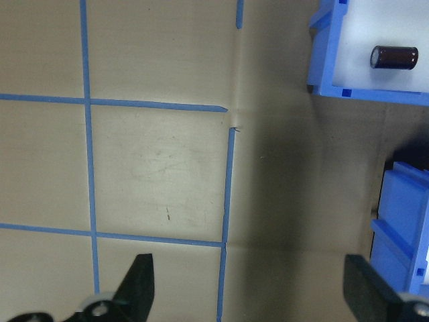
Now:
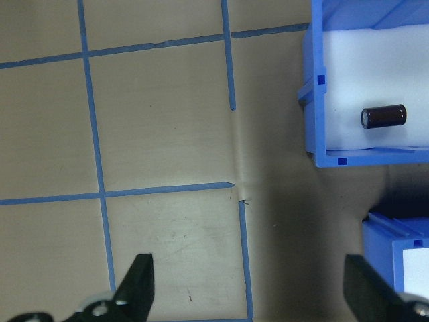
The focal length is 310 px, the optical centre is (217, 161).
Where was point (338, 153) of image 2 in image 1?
[342, 87]
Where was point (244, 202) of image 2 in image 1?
[235, 129]
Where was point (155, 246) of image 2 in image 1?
[138, 162]
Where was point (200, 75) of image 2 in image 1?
out of view
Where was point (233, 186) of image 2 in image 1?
[226, 111]
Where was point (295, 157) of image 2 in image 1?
[295, 90]
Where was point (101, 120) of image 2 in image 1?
[92, 18]
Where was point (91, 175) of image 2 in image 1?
[77, 78]
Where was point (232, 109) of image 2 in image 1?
[238, 27]
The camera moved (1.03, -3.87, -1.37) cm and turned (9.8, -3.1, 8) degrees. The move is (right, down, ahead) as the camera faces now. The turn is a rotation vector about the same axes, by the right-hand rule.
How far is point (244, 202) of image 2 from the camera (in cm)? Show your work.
In image 1: (235, 129)
Lens distortion: small
Without the rotation = (235, 129) rotated by (-9.8, 3.1, -8) degrees = (251, 179)
Parallax in y = 179 − 202 = -23 px
Pixels from centre = 179 − 161 = 18 px
Depth = (focal length × move down − pixels from centre × move ahead) ÷ parallax = (310 × (-3.87) − 18 × (-1.37)) ÷ (-23) = (-1199.7 − (-24.66)) ÷ (-23) = -1175.04 ÷ (-23) = 51.1 cm
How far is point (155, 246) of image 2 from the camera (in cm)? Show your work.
In image 1: (138, 162)
Lens distortion: small
Without the rotation = (138, 162) rotated by (-9.8, 3.1, -8) degrees = (159, 225)
Parallax in y = 225 − 246 = -21 px
Pixels from centre = 225 − 161 = 64 px
Depth = (focal length × move down − pixels from centre × move ahead) ÷ parallax = (310 × (-3.87) − 64 × (-1.37)) ÷ (-21) = (-1199.7 − (-87.68)) ÷ (-21) = -1112.02 ÷ (-21) = 53.0 cm
